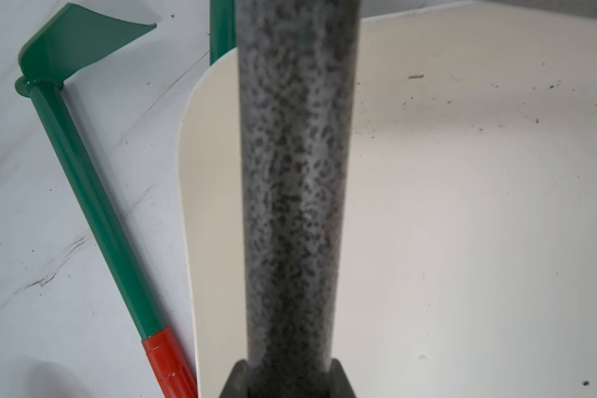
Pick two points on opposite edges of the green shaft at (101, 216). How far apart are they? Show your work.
Actual size ≈ 22.5 cm
Opposite edges: (39, 82), (155, 332)
Apparent size = sqrt((155 - 39)^2 + (332 - 82)^2) = 276 px
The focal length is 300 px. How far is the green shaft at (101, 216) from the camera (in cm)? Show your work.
Depth = focal length * actual size / apparent size = 300 * 22.5 / 276 = 24.5 cm
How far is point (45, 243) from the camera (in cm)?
31.1
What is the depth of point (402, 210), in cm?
19.2
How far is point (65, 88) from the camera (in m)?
0.28
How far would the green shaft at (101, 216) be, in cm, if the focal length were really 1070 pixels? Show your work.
Depth = focal length * actual size / apparent size = 1070 * 22.5 / 276 = 87.2 cm
